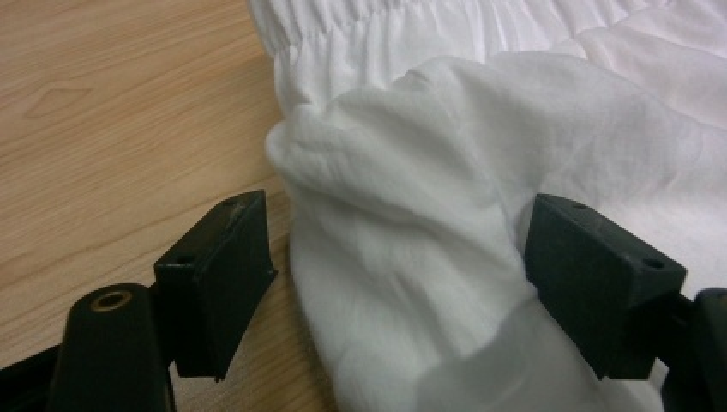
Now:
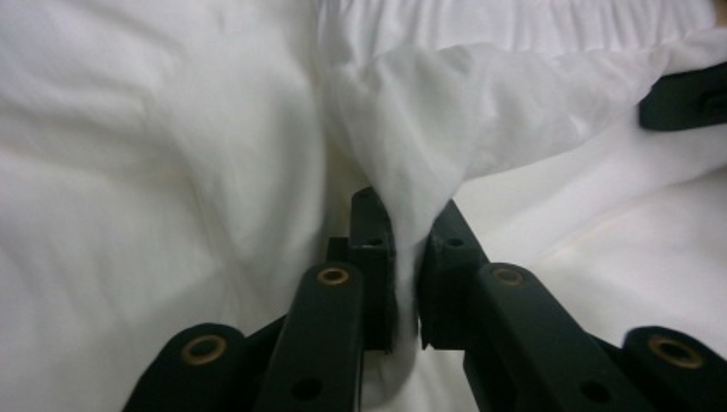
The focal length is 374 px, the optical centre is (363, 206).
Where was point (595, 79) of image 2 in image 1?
out of view
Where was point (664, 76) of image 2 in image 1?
out of view
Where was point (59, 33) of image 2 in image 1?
out of view
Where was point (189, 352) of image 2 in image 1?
on the gripper
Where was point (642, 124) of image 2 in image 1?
out of view
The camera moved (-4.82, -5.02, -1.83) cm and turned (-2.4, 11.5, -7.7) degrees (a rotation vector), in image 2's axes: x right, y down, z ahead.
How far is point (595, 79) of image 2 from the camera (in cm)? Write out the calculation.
Match in image 1: out of view, so can't triangulate
Depth by eye ≈ 15.2 cm
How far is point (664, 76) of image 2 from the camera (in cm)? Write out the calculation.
Match in image 1: out of view, so can't triangulate
Depth by eye ≈ 14.0 cm
